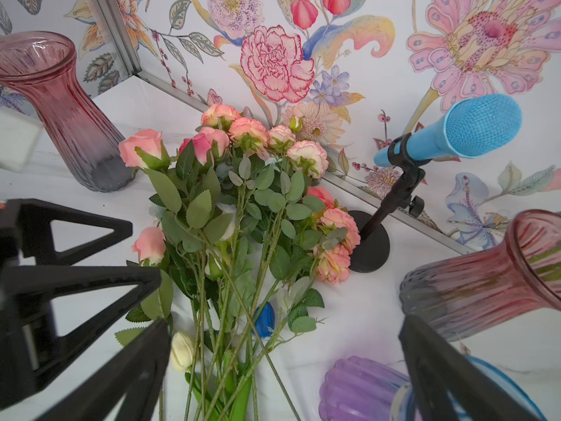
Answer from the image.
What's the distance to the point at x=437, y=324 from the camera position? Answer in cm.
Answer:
Looks like 33.6 cm.
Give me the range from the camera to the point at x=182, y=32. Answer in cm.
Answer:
Roughly 48.8 cm.
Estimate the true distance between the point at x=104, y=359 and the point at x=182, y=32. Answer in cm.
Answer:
About 56.2 cm.
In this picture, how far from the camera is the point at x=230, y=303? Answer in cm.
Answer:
It's 33.7 cm away.
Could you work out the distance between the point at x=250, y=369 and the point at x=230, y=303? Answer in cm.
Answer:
Roughly 7.9 cm in a straight line.
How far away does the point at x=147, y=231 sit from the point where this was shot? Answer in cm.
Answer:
Estimated at 35.3 cm.
